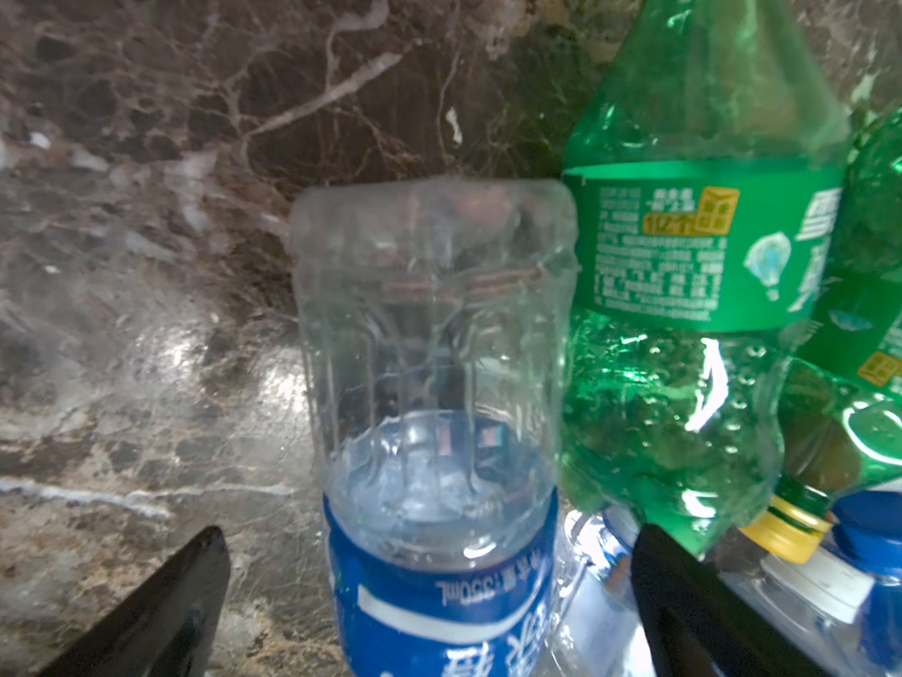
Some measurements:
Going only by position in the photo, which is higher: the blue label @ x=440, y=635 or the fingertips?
The fingertips

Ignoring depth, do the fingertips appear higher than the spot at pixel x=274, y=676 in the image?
Yes

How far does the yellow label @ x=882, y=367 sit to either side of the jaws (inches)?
Right: 5.5 inches

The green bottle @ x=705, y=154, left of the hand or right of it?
Right

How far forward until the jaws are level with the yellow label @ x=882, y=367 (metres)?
0.045 metres

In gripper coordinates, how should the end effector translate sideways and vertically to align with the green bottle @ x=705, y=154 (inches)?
Right: 2.3 inches, up: 2.9 inches

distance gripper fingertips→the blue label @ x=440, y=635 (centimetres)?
1.6 centimetres

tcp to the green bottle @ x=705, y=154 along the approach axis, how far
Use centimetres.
3.0 centimetres

